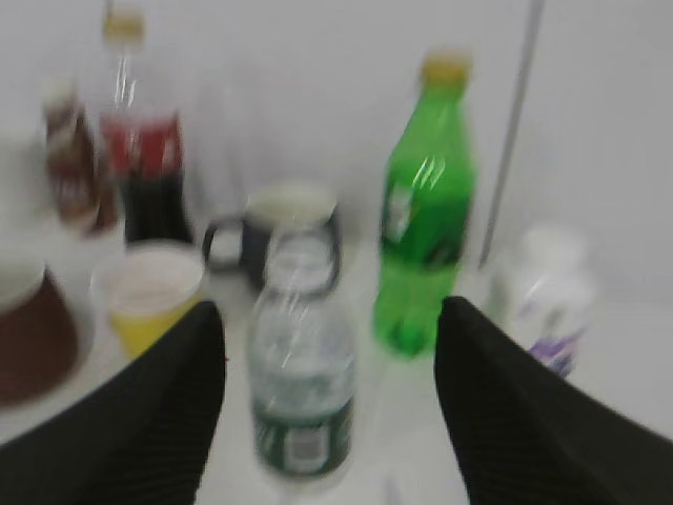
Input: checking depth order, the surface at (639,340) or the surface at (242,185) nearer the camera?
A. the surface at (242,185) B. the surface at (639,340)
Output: B
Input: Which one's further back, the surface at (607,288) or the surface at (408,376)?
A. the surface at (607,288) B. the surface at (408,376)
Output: A
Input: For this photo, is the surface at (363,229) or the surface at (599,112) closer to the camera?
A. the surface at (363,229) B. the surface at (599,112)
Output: B
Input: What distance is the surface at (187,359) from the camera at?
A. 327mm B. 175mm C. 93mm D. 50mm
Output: C
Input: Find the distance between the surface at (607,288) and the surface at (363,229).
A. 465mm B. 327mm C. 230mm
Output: C
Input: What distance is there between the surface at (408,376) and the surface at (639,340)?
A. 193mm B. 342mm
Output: A
